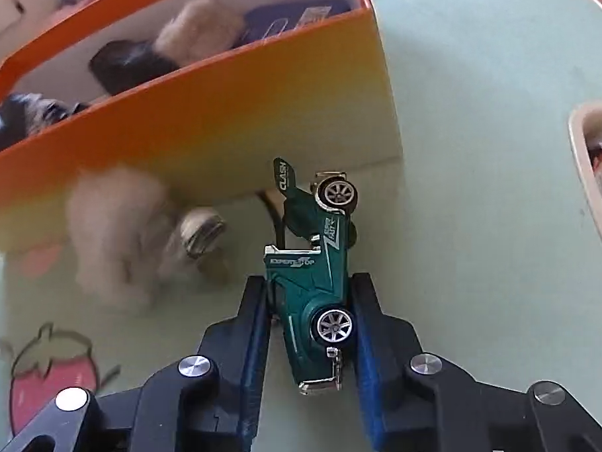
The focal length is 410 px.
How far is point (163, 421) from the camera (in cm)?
6.2
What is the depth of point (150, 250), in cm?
16.1
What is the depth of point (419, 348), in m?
0.08
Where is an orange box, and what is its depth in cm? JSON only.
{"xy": [301, 95], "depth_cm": 14.8}
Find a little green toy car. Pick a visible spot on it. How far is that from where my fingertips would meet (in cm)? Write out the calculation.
Where the fingertips would meet: pixel (307, 309), depth ≈ 12.9 cm
Little green toy car: pixel (305, 280), depth ≈ 10.9 cm
Forward = object depth − fingertip depth = 10.9 − 12.9 = -2.0 cm
Right of the fingertips ≈ -0.1 cm
Down from the fingertips ≈ -1.4 cm
Total distance = √(forward² + right² + down²) = √((-2.0)² + (-0.1)² + (-1.4)²) = 2.4 cm
